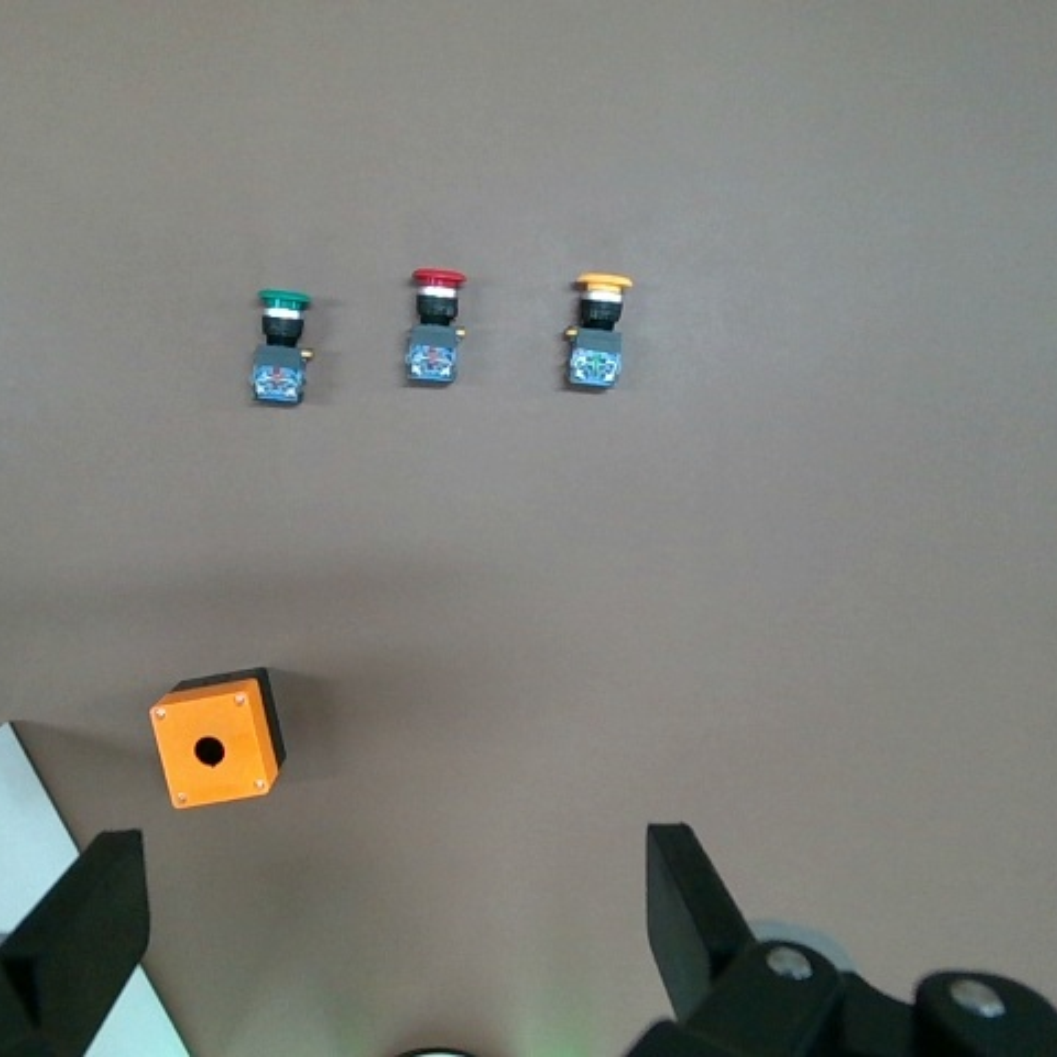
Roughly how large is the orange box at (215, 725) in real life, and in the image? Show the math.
Real size ≈ 8.9 cm
Endpoints: (206, 679), (230, 800)
Size in pixels = √((230 − 206)² + (800 − 679)²) = 123 px
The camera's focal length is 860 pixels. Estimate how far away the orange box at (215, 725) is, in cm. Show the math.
Distance from the camera = focal length × real size ÷ size in pixels = 860 × 8.9 ÷ 123 = 62.2 cm
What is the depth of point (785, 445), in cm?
63.4
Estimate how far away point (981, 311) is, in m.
0.618
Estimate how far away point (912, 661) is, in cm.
65.4
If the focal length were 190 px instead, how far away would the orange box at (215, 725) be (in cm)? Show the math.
Distance from the camera = focal length × real size ÷ size in pixels = 190 × 8.9 ÷ 123 = 13.7 cm
